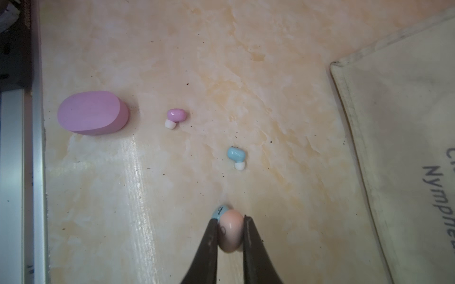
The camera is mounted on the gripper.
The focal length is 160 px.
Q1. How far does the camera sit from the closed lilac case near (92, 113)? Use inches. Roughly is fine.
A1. 6 inches

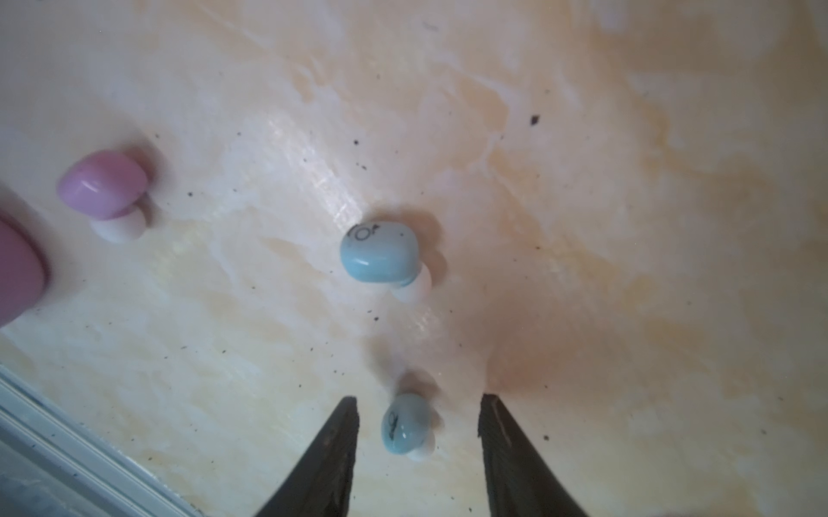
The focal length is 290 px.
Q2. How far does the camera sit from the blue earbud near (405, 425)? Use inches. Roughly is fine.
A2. 4 inches

